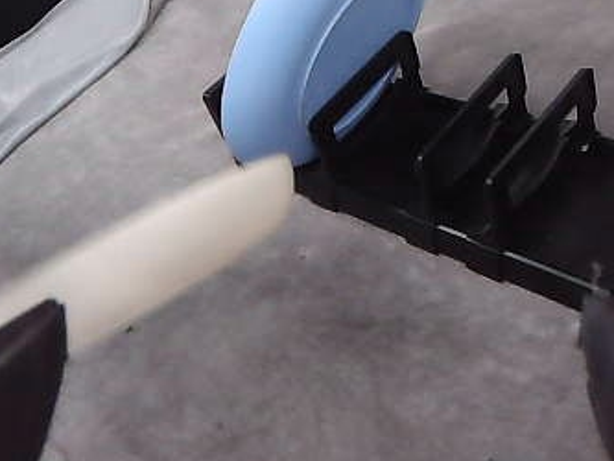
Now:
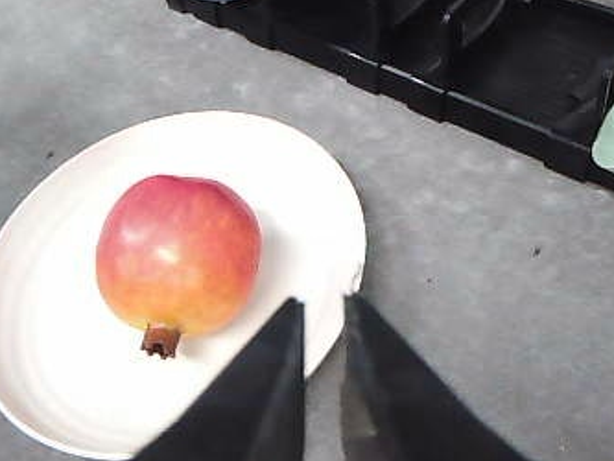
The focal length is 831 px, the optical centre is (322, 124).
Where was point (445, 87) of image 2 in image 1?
[501, 247]
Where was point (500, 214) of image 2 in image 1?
[564, 383]
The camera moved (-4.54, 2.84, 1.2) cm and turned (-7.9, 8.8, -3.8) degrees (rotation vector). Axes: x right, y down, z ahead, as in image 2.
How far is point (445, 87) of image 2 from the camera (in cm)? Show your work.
Same point in image 1: (501, 247)
Lens distortion: small
With the camera's turn undone = (501, 247) rotated by (7.9, -8.8, 3.8) degrees = (365, 137)
Shift in x = 365 - 445 = -80 px
Pixels from centre = 365 - 322 = 43 px
Depth = (focal length × move right - pixels from centre × move ahead) / shift = (831 × (-4.54) - 43 × 1.2) / (-80) = (-3772.74 - 51.6) / (-80) = -3824.34 / (-80) = 47.8 cm
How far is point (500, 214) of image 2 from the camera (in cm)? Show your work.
Same point in image 1: (564, 383)
Lens distortion: small
With the camera's turn undone = (564, 383) rotated by (7.9, -8.8, 3.8) degrees = (412, 266)
Shift in x = 412 - 500 = -88 px
Pixels from centre = 412 - 322 = 90 px
Depth = (focal length × move right - pixels from centre × move ahead) / shift = (831 × (-4.54) - 90 × 1.2) / (-88) = (-3772.74 - 108) / (-88) = -3880.74 / (-88) = 44.1 cm
